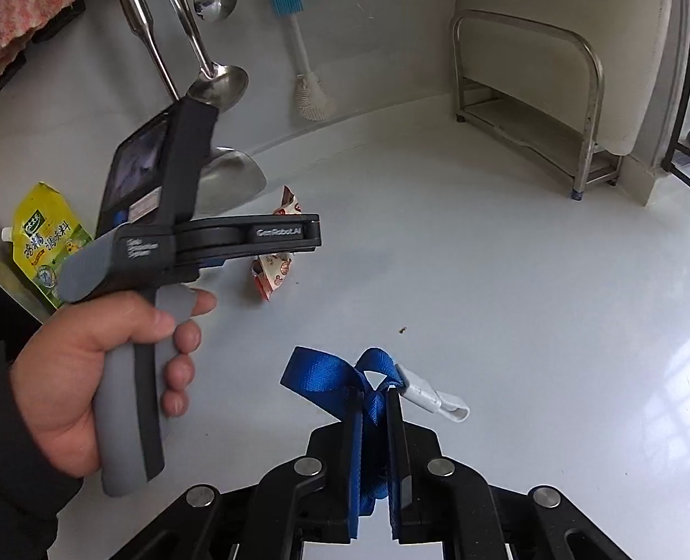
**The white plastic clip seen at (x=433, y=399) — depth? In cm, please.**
Around 12.6 centimeters.

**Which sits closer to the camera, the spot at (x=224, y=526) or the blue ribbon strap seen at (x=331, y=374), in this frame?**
The spot at (x=224, y=526).

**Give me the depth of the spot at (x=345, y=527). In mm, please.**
Around 59 millimeters.

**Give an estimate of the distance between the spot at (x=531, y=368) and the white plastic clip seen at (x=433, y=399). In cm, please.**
Around 11.2 centimeters.

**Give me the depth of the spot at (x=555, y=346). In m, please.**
Around 0.199 meters.

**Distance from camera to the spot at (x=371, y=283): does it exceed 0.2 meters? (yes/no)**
Yes.

